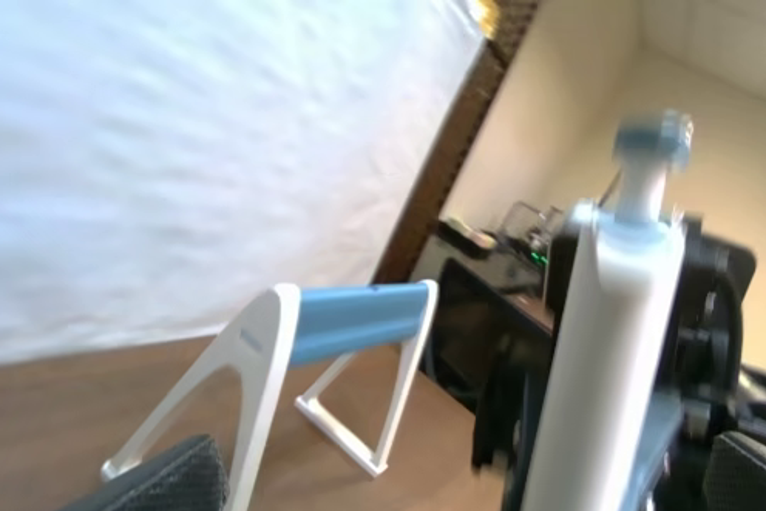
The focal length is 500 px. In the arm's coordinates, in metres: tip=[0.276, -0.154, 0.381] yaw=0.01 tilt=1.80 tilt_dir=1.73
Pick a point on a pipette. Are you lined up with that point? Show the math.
Pipette: pixel (599, 355)
Spot straight below the gripper: below the image
Error right in the image ≈ 0.023 m
Error up in the image ≈ 0.033 m
Image right, in the arm's axes = (cos(yaw), sin(yaw)) = (cos(0.01), sin(0.01)) = (1.000, 0.010)
Image up, in the arm's axes = (-sin(yaw), cos(yaw)) = (-0.010, 1.000)
Move = error right × image right + error up × image up = 0.023 × (1.000, 0.010) + 0.033 × (-0.010, 1.000) = (0.023, 0.033) m
Target = tip + move = (0.276, -0.154) + (0.023, 0.033) = (0.299, -0.121) m
Distance to move = √(0.023² + 0.033²) = 0.040 m
Lined up (within 0.02 m)? 0.040 ≥ 0.02, so no
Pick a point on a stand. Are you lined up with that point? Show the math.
Stand: pixel (332, 332)
Spot straight below the gripper: below the image
Error right in the image ≈ -0.075 m
Error up in the image ≈ 0.377 m
Image right, in the arm's axes = (cos(yaw), sin(yaw)) = (cos(0.01), sin(0.01)) = (1.000, 0.010)
Image up, in the arm's axes = (-sin(yaw), cos(yaw)) = (-0.010, 1.000)
Move = error right × image right + error up × image up = -0.075 × (1.000, 0.010) + 0.377 × (-0.010, 1.000) = (-0.079, 0.376) m
Target = tip + move = (0.276, -0.154) + (-0.079, 0.376) = (0.197, 0.222) m
Distance to move = √((-0.079)² + 0.376²) = 0.384 m
Lined up (within 0.02 m)? 0.384 ≥ 0.02, so no
